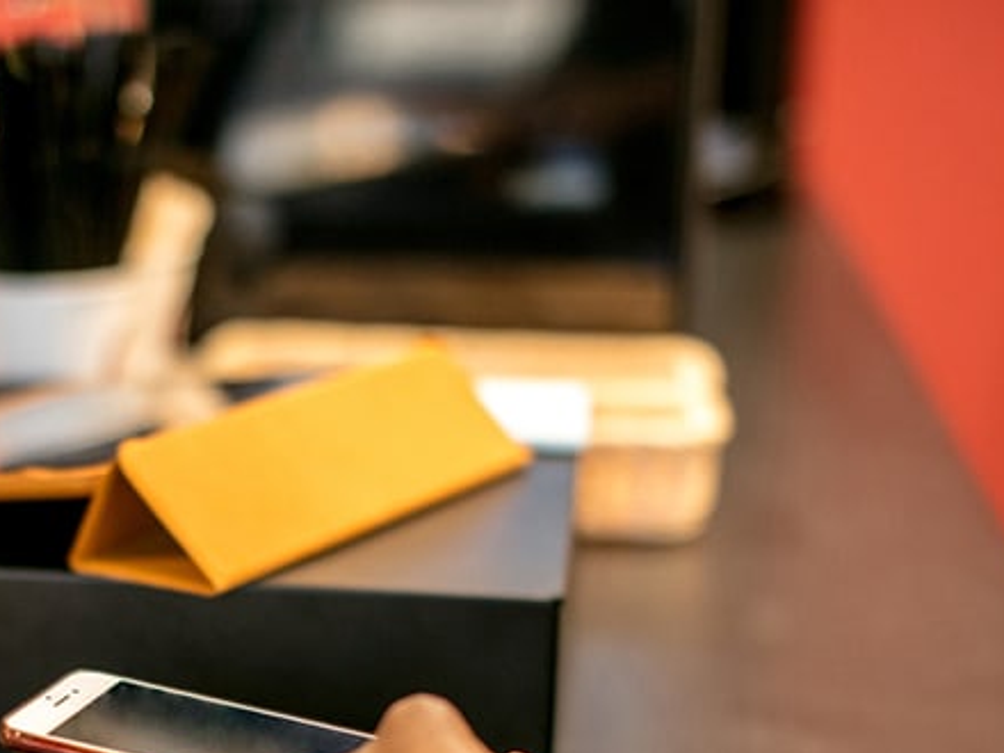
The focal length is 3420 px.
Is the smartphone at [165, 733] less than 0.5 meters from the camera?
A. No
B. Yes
A
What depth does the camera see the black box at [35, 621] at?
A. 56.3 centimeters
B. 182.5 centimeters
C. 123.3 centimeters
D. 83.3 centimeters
C
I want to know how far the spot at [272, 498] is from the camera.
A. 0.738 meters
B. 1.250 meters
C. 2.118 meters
B
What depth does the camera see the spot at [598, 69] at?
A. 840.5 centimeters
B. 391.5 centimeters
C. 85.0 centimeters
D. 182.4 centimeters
D
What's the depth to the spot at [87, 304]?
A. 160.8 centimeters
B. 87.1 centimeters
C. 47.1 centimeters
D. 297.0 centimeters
A
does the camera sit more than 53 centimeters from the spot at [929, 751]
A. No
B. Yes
B
